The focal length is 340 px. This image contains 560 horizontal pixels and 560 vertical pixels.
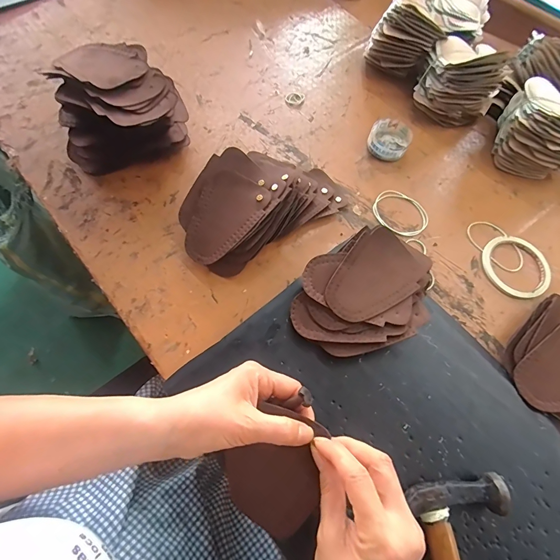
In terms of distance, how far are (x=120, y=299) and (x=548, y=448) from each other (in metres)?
0.513

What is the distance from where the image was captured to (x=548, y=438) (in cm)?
37.3

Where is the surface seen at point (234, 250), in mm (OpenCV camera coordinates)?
(-57, -36, 429)

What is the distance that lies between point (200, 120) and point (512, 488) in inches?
24.54

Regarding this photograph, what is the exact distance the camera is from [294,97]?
0.593 meters

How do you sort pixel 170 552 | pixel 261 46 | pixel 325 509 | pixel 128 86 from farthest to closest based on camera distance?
pixel 261 46, pixel 128 86, pixel 170 552, pixel 325 509

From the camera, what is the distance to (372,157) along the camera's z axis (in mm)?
548

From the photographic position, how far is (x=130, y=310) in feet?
1.374

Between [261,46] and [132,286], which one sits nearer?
[132,286]

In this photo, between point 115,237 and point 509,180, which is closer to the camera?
point 115,237

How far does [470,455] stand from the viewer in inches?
14.21

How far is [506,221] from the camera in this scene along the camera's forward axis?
20.37 inches

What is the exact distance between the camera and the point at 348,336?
1.262 feet

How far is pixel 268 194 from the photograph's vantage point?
1.451ft

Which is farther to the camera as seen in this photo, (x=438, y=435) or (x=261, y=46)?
(x=261, y=46)

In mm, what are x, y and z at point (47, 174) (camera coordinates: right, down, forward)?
(-332, -151, 491)

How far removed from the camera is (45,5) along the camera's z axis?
2.141ft

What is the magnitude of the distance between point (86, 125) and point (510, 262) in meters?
0.599

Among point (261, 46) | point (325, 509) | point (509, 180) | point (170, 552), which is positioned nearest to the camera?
point (325, 509)

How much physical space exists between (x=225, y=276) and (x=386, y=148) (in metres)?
0.318

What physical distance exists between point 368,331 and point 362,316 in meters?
0.017

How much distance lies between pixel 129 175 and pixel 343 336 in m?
0.377

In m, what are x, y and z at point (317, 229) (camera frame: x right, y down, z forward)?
(0.053, -0.071, 0.486)
